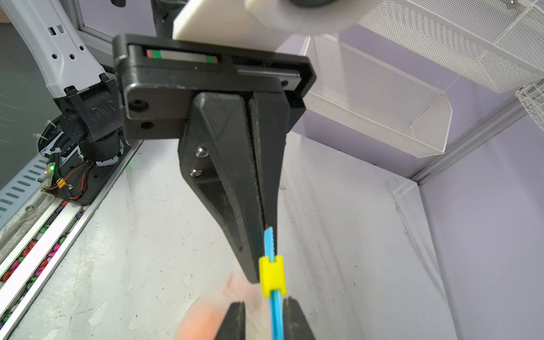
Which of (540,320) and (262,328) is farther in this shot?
(540,320)

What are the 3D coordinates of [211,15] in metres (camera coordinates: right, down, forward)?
(-0.023, -0.056, 0.093)

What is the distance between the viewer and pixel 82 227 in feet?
1.22

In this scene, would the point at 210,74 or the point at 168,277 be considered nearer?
the point at 210,74

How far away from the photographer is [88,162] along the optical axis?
411 millimetres

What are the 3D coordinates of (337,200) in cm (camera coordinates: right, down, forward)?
(15.4, 6.7, 58.5)

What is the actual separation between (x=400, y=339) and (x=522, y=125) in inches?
19.69

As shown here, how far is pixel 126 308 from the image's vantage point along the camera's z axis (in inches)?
13.02

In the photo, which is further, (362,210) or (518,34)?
(362,210)

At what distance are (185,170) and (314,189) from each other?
0.47 meters

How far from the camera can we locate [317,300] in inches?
17.16

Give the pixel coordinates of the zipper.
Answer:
(277,324)

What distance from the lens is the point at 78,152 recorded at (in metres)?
0.42

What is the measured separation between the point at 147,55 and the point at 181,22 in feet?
0.06

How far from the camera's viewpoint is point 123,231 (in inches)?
15.11

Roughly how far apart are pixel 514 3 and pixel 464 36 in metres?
0.18

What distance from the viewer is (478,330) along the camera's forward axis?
49.3 cm

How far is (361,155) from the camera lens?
72.9cm
